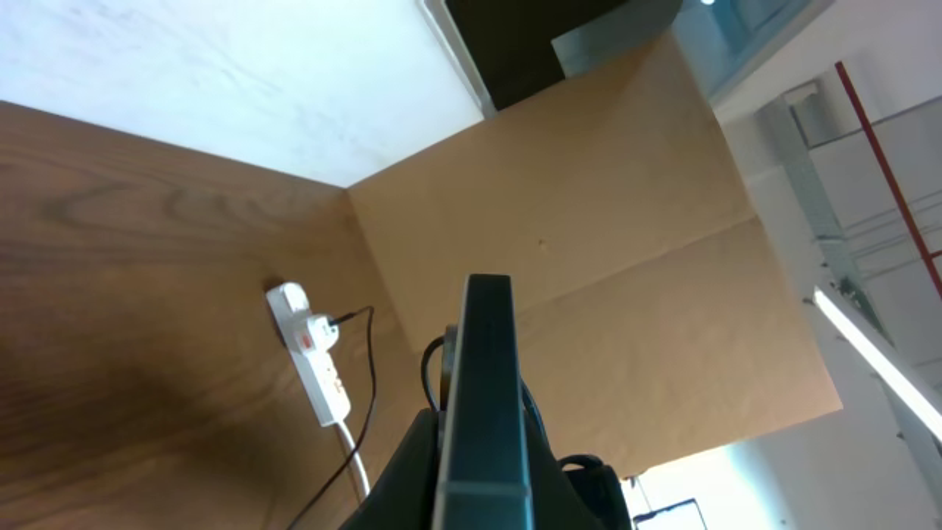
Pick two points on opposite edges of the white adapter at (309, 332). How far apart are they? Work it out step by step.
Actual span ≈ 20.5 cm
Edge pixels: (288, 283), (346, 415)
Span in the image = √((346 − 288)² + (415 − 283)²) = 144 px
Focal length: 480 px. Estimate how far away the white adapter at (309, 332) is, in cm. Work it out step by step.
Distance from the camera = focal length × actual span / span in the image = 480 × 20.5 / 144 = 68.3 cm
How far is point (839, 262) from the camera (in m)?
2.838
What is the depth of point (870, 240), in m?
2.641
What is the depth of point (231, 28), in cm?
45.1
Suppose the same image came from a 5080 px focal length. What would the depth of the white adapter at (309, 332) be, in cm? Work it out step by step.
Distance from the camera = focal length × actual span / span in the image = 5080 × 20.5 / 144 = 723.2 cm
